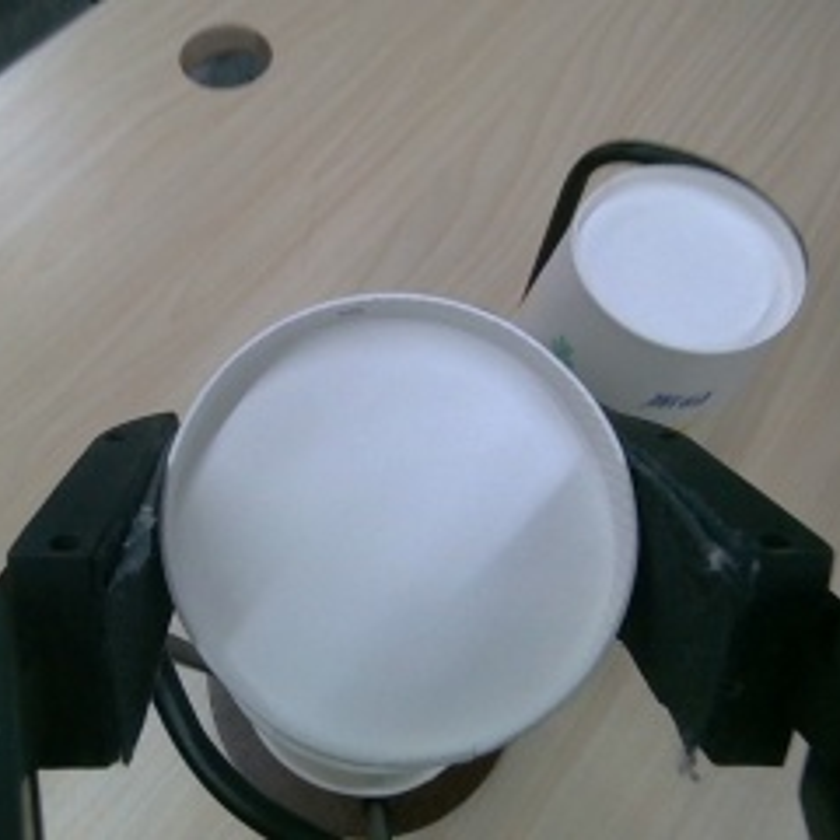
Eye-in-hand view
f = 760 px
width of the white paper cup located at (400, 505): 52 mm
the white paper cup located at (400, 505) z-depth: 86 mm
